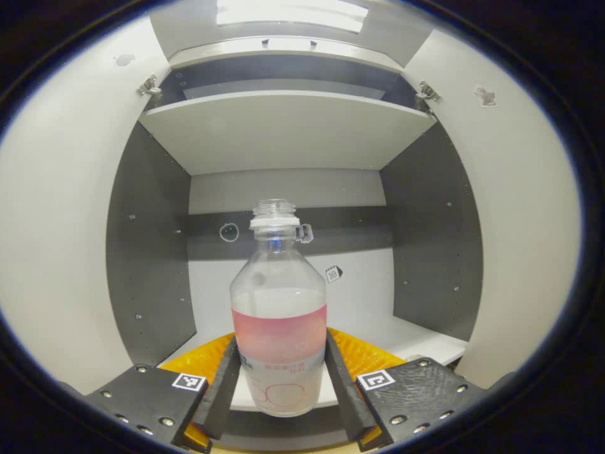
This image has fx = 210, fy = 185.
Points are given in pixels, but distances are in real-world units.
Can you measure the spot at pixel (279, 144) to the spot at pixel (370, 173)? 0.275 meters.
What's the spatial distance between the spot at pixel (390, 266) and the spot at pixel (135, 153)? 0.597 meters.
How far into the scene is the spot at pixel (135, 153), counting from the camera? 0.202 meters.
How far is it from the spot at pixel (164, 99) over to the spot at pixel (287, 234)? 0.365 meters.
